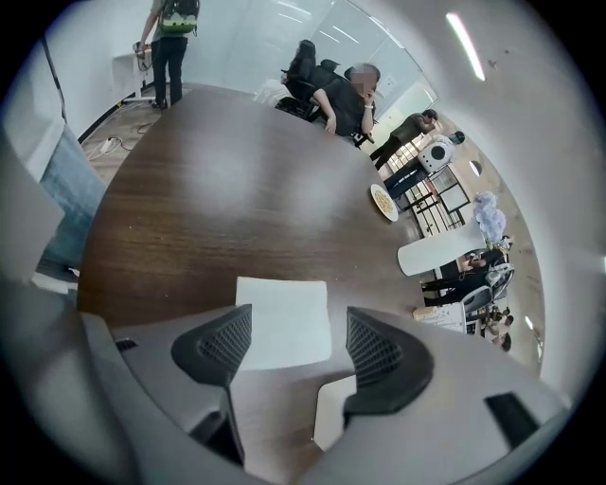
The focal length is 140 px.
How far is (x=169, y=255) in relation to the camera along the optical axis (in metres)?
0.14

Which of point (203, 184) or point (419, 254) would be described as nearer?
point (203, 184)

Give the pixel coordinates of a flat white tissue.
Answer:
(279, 294)

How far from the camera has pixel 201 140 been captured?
0.22m

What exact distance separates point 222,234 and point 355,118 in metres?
1.47

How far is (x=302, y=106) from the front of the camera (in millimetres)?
1638

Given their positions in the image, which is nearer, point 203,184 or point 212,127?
point 203,184

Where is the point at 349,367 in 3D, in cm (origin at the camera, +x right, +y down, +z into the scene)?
(8.5, 21.9, 19.1)

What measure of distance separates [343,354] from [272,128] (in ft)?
1.79

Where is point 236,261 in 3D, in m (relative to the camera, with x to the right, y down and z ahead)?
(-0.086, 0.030, 0.183)

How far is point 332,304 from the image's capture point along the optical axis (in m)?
0.23

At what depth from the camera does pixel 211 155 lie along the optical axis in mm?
221

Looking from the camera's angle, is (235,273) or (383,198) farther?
(383,198)

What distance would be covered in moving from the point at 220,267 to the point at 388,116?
173.68 inches

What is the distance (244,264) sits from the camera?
0.19 meters

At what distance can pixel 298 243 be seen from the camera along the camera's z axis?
0.788ft

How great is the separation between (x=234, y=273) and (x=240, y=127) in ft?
1.13

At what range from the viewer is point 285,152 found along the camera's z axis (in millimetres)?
322
